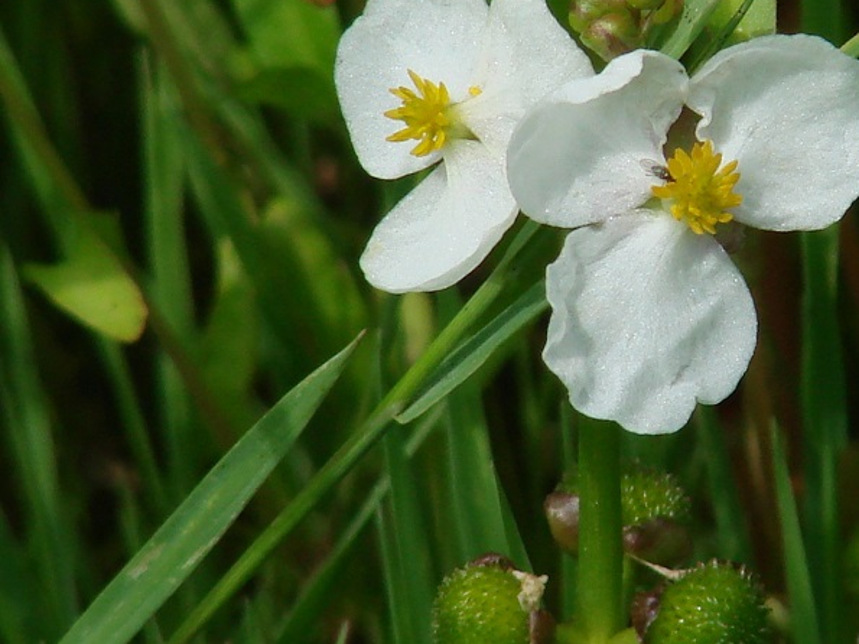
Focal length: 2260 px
The white flower with three petals at <673, 208> and the white petal at <647, 322>: distance? (Unit: m) A rough figure will do. Format: JSON
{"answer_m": 0.01}
how long is the white flower with three petals at <673, 208> actually, not in the image
(Unit: m) A rough figure will do. Format: JSON
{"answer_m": 0.03}
Looking at this photo, what's the depth of the white petal at <647, 322>? (Unit: m) A rough figure will do. Format: JSON
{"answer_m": 0.18}
